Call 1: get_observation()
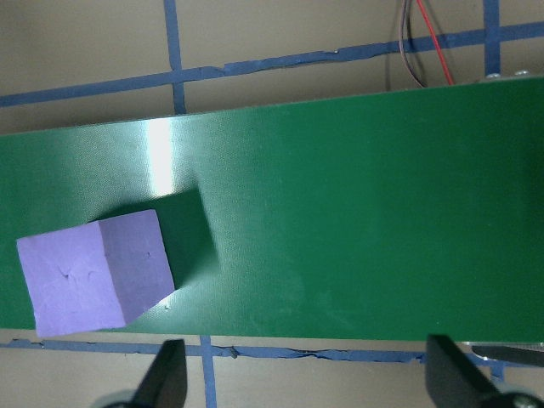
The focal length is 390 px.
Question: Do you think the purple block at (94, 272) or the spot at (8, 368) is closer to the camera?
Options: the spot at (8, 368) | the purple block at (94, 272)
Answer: the purple block at (94, 272)

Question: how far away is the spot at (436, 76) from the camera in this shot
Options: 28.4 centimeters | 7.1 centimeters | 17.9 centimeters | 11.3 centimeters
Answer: 28.4 centimeters

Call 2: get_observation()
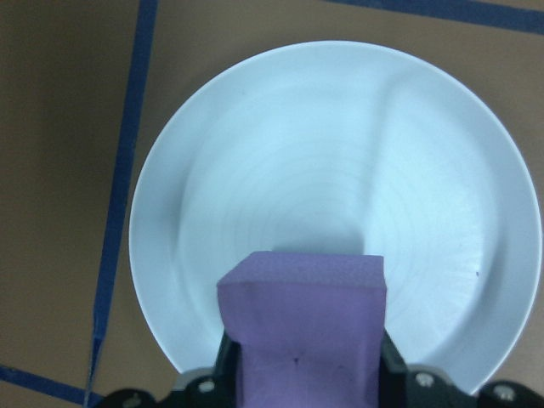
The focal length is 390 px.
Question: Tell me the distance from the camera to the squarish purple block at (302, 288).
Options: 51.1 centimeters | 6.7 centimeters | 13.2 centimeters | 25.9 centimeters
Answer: 13.2 centimeters

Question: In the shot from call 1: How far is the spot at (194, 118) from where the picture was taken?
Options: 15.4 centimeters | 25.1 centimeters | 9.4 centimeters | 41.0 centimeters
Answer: 25.1 centimeters

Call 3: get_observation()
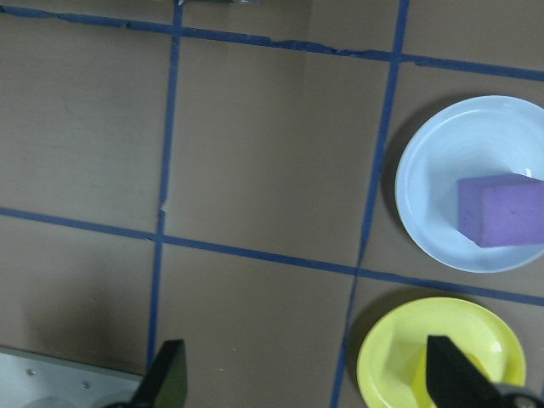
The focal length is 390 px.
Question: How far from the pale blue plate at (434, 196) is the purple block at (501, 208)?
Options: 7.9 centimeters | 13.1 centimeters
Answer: 7.9 centimeters

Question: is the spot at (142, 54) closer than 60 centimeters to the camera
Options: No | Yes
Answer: Yes

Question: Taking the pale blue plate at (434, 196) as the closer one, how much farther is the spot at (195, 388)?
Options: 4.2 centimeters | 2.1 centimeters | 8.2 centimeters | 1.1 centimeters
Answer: 8.2 centimeters

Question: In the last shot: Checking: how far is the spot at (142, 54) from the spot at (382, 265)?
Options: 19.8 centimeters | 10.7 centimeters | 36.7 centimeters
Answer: 36.7 centimeters

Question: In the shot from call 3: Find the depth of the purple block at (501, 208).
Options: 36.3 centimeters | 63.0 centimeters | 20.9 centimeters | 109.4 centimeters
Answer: 36.3 centimeters

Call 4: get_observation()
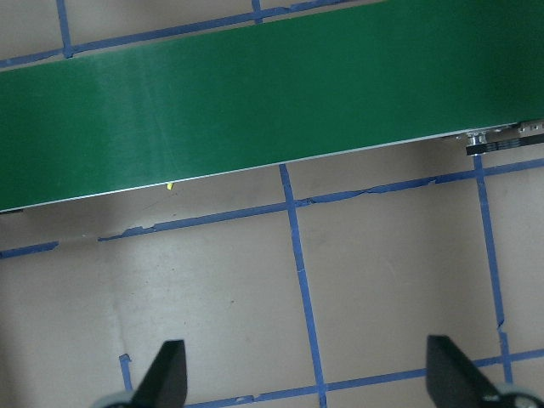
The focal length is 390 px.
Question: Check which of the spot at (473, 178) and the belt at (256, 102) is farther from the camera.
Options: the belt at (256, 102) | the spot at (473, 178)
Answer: the spot at (473, 178)

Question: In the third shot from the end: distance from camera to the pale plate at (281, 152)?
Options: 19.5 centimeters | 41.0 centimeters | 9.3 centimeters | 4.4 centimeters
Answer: 19.5 centimeters

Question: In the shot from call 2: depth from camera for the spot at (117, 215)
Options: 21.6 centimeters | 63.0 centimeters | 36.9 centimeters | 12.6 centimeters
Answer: 21.6 centimeters

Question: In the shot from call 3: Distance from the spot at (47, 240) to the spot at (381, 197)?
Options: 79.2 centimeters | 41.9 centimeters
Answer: 41.9 centimeters

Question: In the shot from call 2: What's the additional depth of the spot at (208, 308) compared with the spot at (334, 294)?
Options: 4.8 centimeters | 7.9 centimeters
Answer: 7.9 centimeters

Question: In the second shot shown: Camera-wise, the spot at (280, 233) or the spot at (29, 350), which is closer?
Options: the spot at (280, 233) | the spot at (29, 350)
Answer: the spot at (280, 233)

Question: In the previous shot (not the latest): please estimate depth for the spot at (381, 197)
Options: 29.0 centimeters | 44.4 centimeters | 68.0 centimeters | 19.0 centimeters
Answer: 44.4 centimeters

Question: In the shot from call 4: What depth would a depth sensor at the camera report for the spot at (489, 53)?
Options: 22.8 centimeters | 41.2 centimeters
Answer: 41.2 centimeters

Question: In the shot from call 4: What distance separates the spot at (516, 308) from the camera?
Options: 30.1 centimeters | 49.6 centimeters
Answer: 49.6 centimeters

